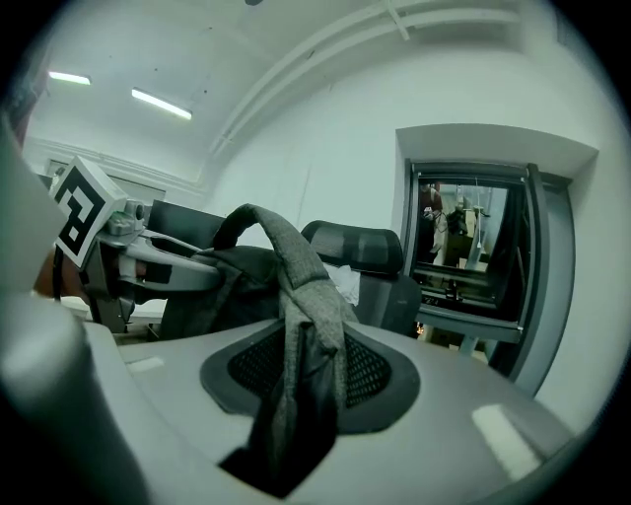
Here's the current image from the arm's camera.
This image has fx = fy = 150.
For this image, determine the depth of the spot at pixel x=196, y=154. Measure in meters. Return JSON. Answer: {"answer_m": 2.559}
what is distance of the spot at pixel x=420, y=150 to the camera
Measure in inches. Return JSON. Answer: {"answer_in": 27.2}
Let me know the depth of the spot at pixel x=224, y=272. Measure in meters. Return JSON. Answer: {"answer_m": 0.134}
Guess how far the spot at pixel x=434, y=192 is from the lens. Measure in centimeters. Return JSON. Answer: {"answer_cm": 90.3}
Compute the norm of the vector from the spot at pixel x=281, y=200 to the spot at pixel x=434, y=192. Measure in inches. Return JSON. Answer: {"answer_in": 47.2}
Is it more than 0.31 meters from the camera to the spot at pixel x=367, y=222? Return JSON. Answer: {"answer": true}
